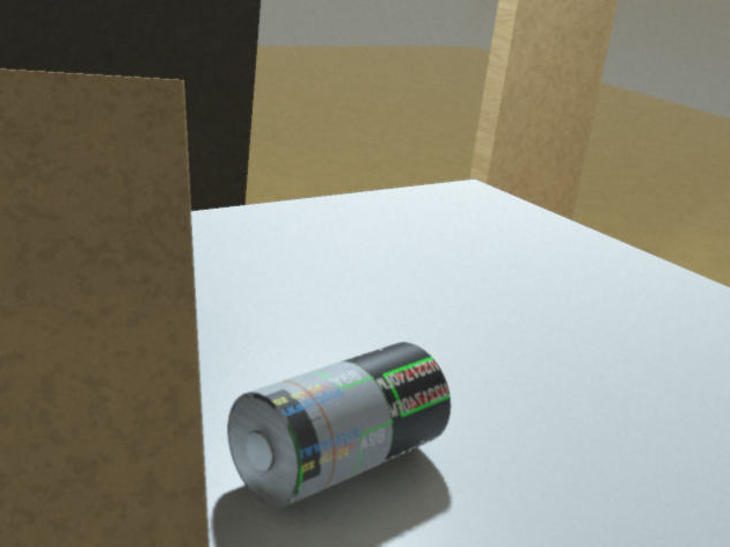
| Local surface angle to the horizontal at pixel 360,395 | 34 deg |
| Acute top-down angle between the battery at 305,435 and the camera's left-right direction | 44 deg |
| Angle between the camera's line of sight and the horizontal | 22 deg |
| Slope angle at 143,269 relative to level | 44 deg |
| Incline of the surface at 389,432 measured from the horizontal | 81 deg |
